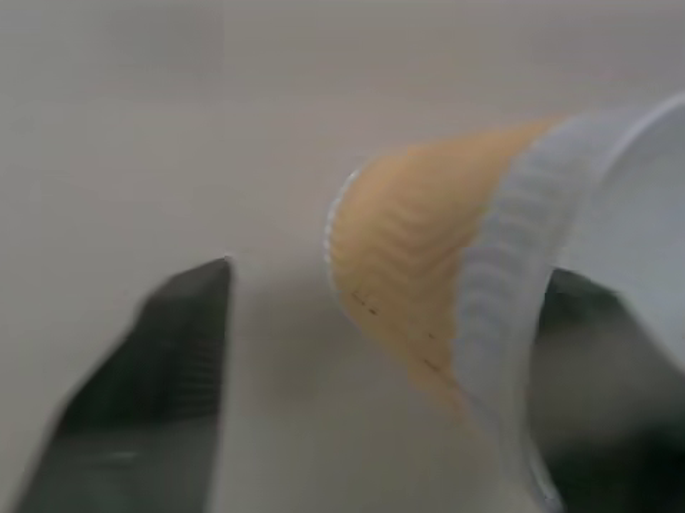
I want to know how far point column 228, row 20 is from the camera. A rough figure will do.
5 inches
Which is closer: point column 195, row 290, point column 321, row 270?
Point column 195, row 290
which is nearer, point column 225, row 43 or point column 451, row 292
Point column 451, row 292
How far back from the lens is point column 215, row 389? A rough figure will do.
3 inches
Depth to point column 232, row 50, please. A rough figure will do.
6 inches
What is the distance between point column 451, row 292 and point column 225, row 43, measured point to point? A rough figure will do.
4 inches
